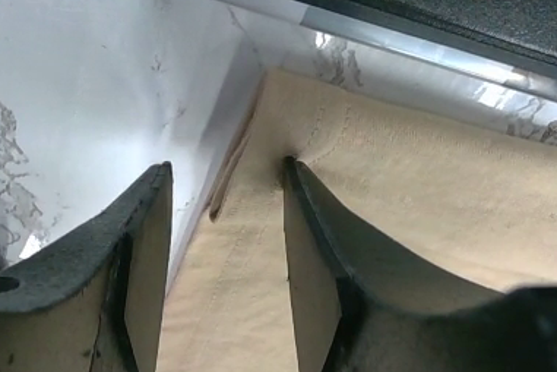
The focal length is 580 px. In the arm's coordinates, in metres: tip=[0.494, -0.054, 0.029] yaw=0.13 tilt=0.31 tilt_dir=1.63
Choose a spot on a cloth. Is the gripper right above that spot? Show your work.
Cloth: at (508, 211)
Spot straight below the gripper: (224, 141)
Error right in the image ≈ 0.086 m
Error up in the image ≈ -0.025 m
Image right, in the arm's axes = (cos(yaw), sin(yaw)) = (cos(0.13), sin(0.13)) = (0.992, 0.130)
Image up, in the arm's axes = (-sin(yaw), cos(yaw)) = (-0.130, 0.992)
Move = error right * image right + error up * image up = 0.086 * (0.992, 0.130) + (-0.025) * (-0.130, 0.992) = (0.089, -0.014) m
New position = tip + move = (0.494, -0.054) + (0.089, -0.014) = (0.583, -0.068) m
Distance to move = sqrt(0.089^2 + (-0.014)^2) = 0.090 m
Lined up (within 0.02 m)? 0.090 >= 0.02, so no
